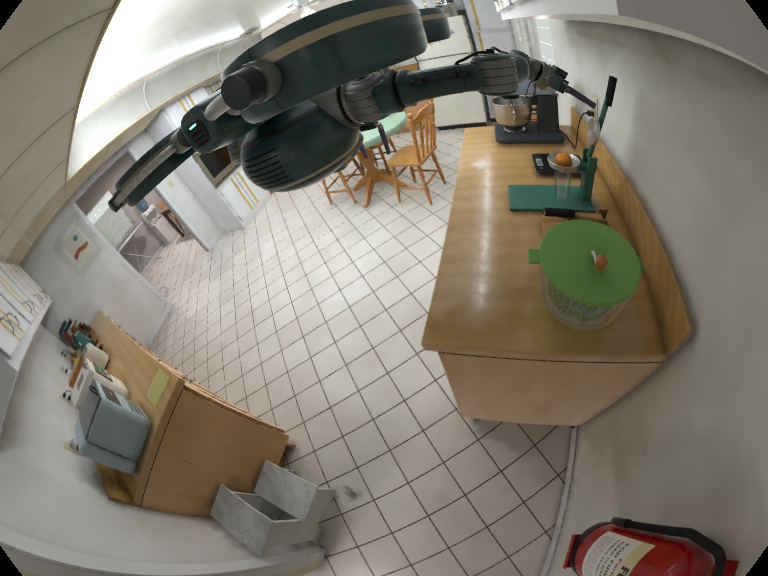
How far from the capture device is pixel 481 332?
2.000 ft

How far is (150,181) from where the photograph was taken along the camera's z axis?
1.274 feet

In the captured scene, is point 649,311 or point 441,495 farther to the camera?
point 441,495

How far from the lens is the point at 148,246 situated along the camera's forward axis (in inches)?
185.15

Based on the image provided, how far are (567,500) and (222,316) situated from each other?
308.6cm

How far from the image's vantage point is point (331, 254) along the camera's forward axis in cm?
250.4

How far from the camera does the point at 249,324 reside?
2.29 meters

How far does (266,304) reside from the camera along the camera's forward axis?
7.813ft

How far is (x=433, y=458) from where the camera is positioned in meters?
1.21

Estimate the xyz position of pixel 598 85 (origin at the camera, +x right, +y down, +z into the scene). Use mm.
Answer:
(813, -767, 628)

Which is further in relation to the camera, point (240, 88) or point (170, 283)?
point (170, 283)

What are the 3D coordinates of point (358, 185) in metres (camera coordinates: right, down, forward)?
(-0.291, -1.170, 3.027)

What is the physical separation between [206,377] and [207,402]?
1419 millimetres

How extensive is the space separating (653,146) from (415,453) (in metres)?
1.58

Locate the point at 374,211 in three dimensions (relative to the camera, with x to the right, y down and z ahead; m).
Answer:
(-0.095, -0.766, 2.719)

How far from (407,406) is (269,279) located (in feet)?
6.14

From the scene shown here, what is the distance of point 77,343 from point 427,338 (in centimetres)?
297.6

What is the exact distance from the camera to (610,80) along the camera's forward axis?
16.03 inches

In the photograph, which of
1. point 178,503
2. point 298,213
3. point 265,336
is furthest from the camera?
point 298,213

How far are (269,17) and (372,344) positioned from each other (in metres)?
3.88

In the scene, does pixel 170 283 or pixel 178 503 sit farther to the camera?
pixel 170 283

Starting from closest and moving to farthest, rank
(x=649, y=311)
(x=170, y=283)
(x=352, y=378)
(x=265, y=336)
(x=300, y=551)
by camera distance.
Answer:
(x=649, y=311)
(x=300, y=551)
(x=352, y=378)
(x=265, y=336)
(x=170, y=283)

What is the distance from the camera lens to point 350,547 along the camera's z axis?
99.5 centimetres
